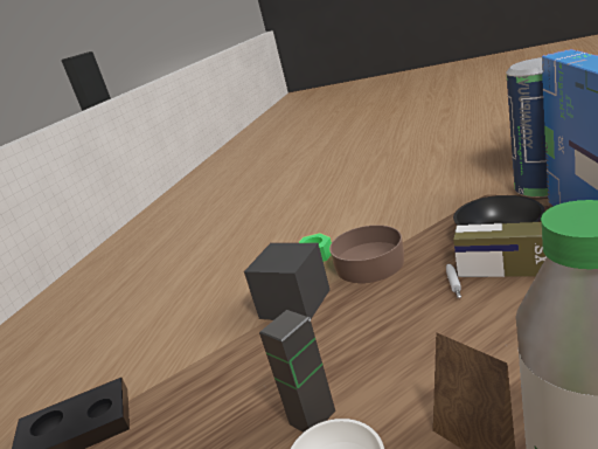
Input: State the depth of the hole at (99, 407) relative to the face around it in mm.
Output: 4
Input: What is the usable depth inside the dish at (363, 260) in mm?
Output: 19
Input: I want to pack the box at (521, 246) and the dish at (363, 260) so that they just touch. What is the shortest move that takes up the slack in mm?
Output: 50
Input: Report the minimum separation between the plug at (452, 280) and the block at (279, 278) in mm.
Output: 104
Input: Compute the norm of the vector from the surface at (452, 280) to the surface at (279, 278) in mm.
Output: 143
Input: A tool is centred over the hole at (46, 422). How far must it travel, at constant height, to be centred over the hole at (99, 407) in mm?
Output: 40
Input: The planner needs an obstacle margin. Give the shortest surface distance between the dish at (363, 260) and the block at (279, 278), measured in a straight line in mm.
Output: 17
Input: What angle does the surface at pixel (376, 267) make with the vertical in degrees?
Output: 2
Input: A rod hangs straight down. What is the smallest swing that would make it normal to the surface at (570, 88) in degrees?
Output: 90
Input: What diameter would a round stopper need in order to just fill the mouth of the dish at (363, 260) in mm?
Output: 66
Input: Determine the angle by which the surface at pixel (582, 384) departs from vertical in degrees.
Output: 0
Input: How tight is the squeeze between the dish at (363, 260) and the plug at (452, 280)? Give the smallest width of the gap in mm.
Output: 41
